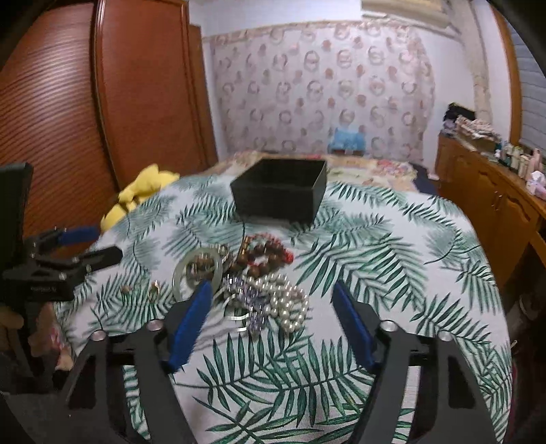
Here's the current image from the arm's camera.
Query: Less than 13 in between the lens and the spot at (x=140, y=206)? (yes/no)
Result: no
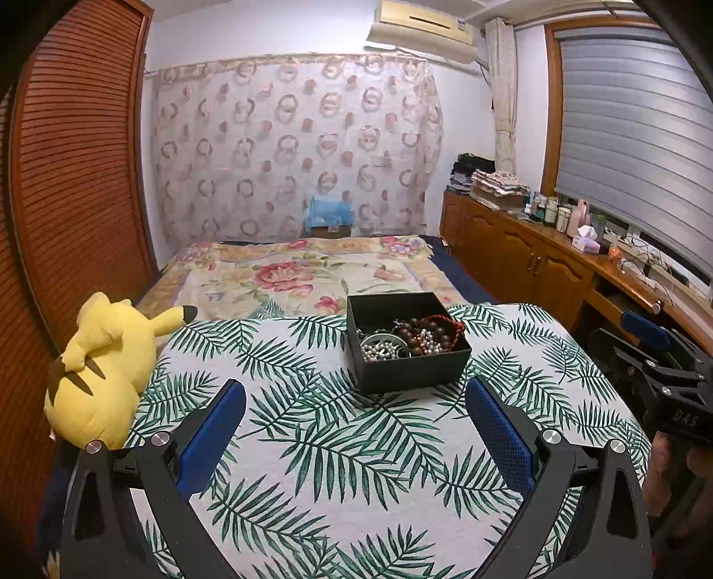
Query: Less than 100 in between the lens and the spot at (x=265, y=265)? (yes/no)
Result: yes
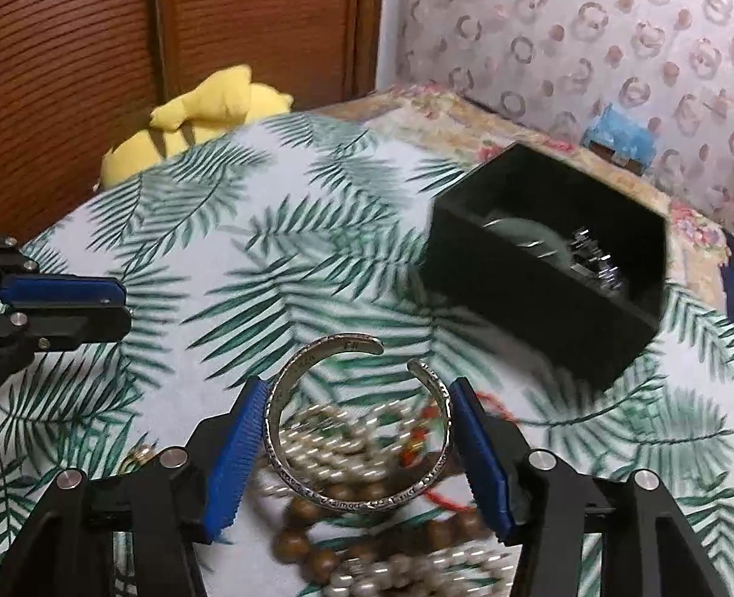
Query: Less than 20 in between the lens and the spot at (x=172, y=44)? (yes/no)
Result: no
